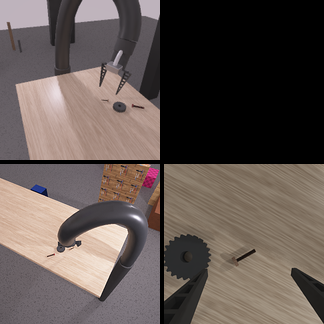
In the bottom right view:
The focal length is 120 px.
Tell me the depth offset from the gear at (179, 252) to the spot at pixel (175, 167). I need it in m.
It's 0.020 meters deeper.

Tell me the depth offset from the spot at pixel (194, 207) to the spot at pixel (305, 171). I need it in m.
It's 0.024 meters deeper.

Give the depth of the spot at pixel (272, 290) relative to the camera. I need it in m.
0.158 meters from the camera.

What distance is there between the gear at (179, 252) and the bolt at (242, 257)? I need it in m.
~0.073 meters

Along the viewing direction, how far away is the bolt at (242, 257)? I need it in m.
I'd say 0.149 meters.

